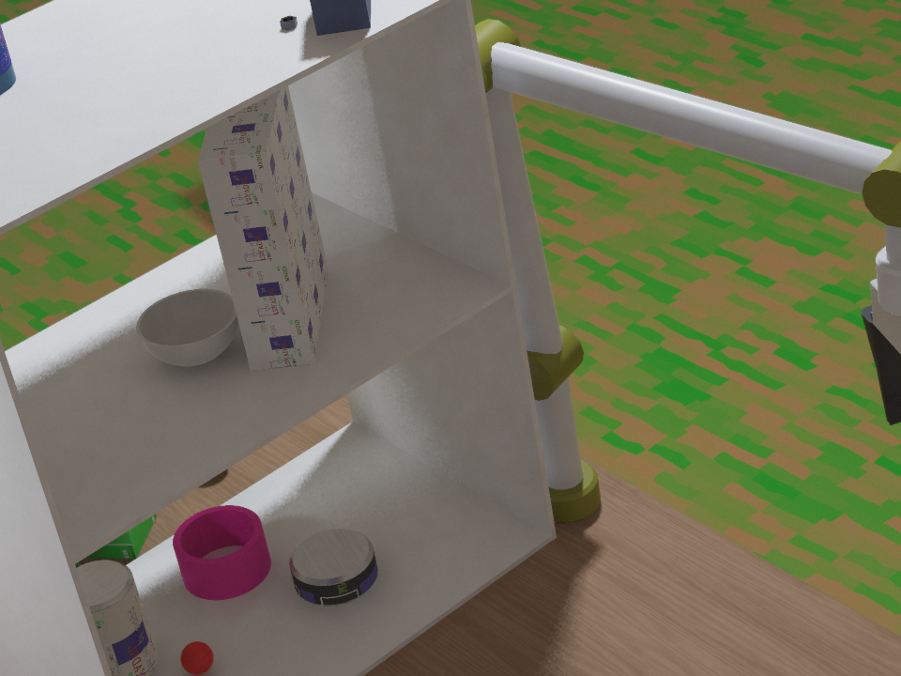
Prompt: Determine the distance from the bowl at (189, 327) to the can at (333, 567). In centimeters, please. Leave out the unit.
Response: 29

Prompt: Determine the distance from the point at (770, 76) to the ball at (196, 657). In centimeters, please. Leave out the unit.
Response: 297

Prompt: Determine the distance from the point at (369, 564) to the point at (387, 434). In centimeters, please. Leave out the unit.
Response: 24

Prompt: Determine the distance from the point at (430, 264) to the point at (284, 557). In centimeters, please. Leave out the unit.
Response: 36

